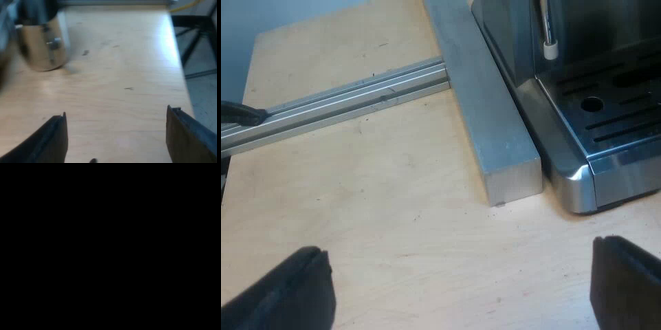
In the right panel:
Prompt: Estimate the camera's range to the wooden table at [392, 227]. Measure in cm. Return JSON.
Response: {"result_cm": 39.4}

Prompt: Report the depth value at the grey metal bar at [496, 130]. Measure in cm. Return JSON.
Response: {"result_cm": 38.0}

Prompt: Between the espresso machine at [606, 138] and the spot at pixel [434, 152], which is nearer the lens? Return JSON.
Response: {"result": "espresso machine at [606, 138]"}

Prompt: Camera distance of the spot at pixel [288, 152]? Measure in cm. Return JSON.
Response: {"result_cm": 49.2}

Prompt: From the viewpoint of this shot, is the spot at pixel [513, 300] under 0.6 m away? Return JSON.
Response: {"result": true}

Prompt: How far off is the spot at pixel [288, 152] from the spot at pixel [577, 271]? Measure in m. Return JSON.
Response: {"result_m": 0.345}

